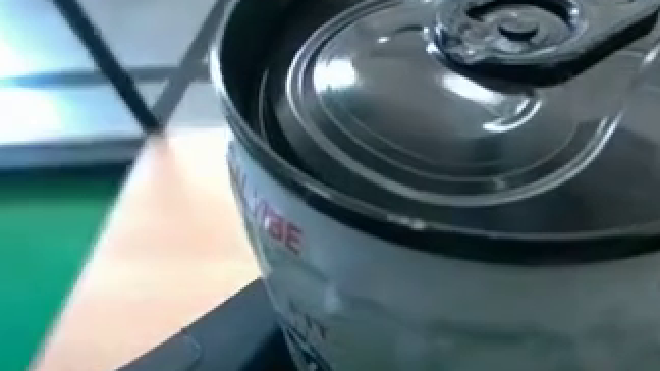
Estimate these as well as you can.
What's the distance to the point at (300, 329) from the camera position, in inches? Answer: 2.7 inches.
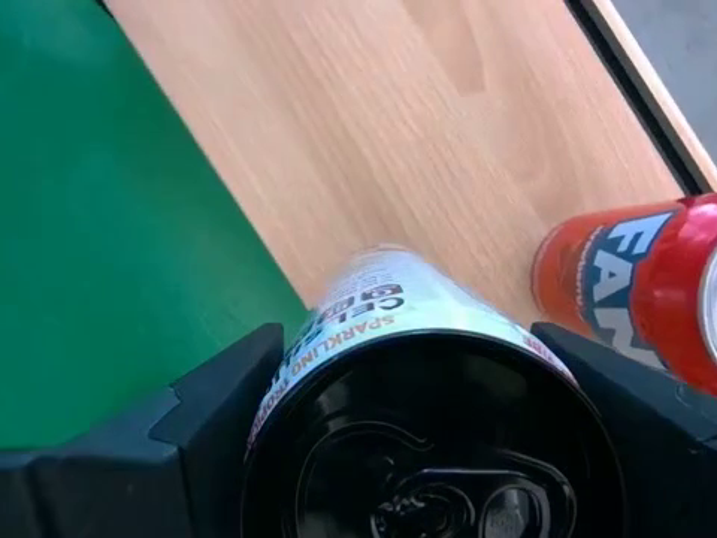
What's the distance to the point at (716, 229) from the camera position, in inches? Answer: 5.1 inches.
